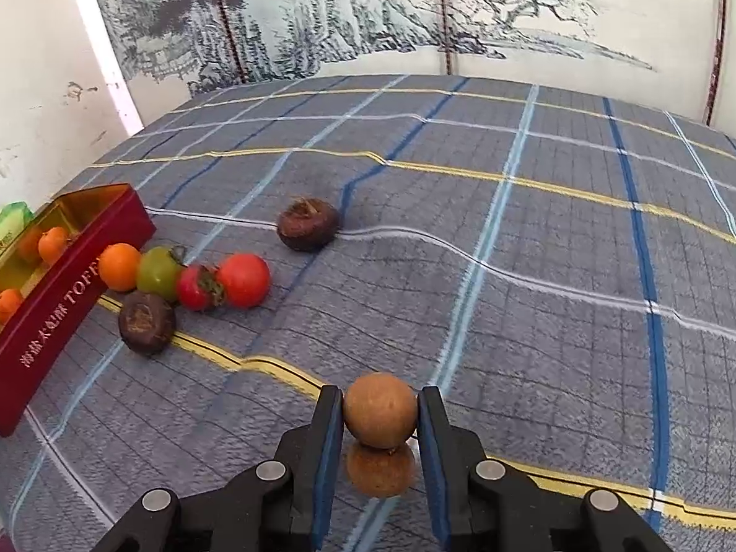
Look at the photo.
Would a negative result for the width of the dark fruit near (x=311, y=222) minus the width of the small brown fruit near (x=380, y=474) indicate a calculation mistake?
yes
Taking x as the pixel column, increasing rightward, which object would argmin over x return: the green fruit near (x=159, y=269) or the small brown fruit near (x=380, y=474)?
the green fruit
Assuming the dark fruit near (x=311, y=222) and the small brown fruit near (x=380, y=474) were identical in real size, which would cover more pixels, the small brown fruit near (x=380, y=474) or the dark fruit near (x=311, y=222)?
the small brown fruit
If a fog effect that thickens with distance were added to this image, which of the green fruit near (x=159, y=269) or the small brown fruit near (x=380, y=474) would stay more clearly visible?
the small brown fruit
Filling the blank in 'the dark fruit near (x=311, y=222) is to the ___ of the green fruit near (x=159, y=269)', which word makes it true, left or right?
right
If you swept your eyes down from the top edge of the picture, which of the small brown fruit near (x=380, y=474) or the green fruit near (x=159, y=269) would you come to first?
the green fruit
